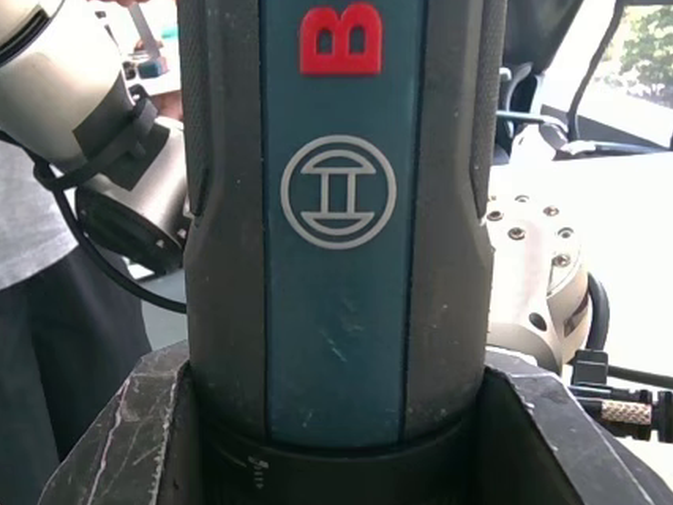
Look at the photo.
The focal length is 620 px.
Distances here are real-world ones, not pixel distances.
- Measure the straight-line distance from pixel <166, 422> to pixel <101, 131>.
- 22.3 cm
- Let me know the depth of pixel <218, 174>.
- 6.5 cm
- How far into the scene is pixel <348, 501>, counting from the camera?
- 7.1 cm
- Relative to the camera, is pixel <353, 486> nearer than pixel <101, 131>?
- Yes
